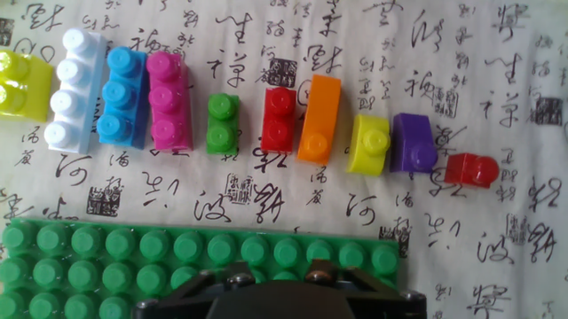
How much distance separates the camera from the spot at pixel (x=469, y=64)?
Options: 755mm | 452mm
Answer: 452mm
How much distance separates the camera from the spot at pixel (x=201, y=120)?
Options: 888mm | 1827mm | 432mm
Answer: 432mm
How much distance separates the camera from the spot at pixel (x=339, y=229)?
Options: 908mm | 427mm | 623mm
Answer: 427mm
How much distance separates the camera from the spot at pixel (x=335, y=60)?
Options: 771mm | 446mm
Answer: 446mm
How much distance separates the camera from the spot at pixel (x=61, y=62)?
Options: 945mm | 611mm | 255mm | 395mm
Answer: 395mm
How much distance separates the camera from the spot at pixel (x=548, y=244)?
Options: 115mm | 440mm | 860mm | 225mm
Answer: 440mm
